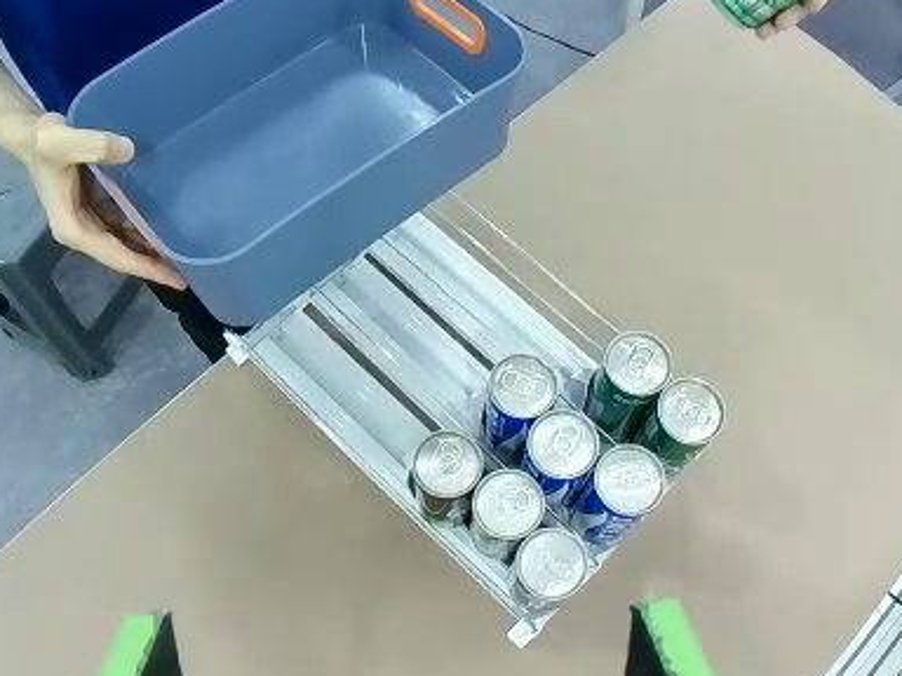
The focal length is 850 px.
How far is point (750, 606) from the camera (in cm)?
67.4
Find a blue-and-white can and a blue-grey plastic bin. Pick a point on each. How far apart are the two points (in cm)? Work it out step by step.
Blue-and-white can: pixel (628, 482), depth ≈ 57.9 cm
Blue-grey plastic bin: pixel (304, 116), depth ≈ 63.8 cm
Gap in the image plane ≈ 36.3 cm
Depth gap = 63.8 - 57.9 = 5.9 cm
Distance = √(gap in the image plane² + depth gap²) = √(36.3² + 5.9²) = 36.8 cm
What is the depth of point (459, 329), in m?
0.778
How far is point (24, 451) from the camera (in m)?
1.698
